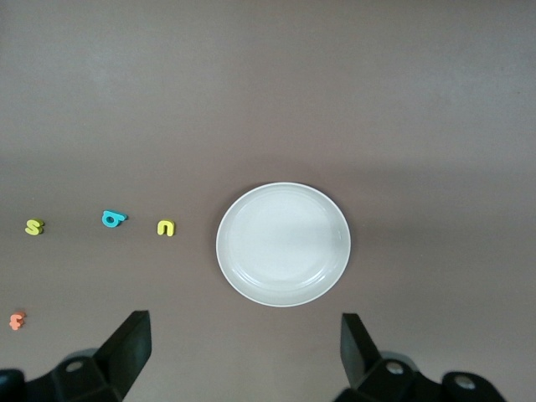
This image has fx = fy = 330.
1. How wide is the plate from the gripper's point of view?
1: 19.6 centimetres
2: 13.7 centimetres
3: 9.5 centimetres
1
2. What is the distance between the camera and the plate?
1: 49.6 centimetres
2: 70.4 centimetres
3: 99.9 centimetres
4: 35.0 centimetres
1
